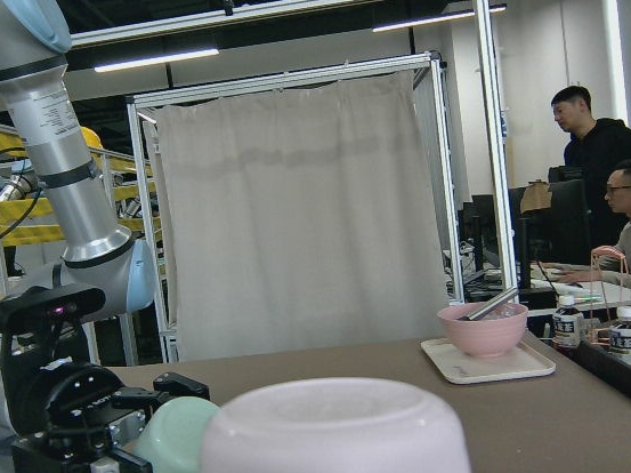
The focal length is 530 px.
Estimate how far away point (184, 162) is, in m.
2.056
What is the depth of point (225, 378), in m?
1.284
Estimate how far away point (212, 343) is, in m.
2.075
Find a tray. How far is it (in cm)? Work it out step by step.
Pixel: (522, 362)
Endpoints: (433, 360), (555, 365)
Size in pixels = sqrt((555 - 433)^2 + (365 - 360)^2) = 122 px
Real size ≈ 25.2 cm
Depth = focal length * real size / size in pixels = 530 * 25.2 / 122 = 109.5 cm
